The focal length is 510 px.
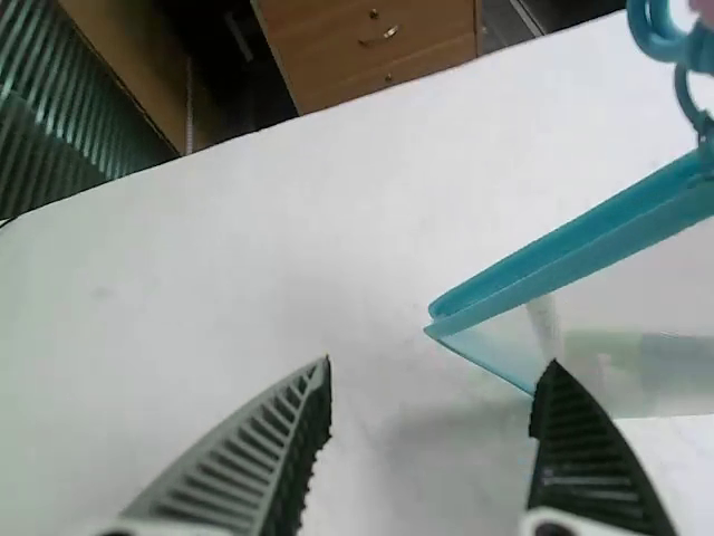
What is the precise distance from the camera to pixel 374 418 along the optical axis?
12.72 inches

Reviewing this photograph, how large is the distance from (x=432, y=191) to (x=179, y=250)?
20.8 centimetres

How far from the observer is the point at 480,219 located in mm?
368

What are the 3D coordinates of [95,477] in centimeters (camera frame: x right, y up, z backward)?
(-17.2, -14.6, -34.7)

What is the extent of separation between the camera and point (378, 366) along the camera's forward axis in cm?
33.7

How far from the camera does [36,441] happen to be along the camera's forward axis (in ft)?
1.21

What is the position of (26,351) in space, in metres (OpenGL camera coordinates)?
(-0.254, -0.070, -0.402)

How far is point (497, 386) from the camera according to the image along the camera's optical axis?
315 millimetres

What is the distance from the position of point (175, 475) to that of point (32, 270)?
0.42 metres

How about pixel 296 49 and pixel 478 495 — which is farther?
pixel 296 49

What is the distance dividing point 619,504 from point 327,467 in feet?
0.84

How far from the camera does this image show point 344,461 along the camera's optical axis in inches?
12.45

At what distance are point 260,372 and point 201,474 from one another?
264 mm

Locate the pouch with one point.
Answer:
[580,251]

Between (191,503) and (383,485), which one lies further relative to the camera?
(383,485)

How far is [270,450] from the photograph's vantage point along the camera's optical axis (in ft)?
0.33

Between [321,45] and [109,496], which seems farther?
[321,45]

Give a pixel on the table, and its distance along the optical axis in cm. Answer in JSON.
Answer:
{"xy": [224, 257], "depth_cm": 40.0}

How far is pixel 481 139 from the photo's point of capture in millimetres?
398
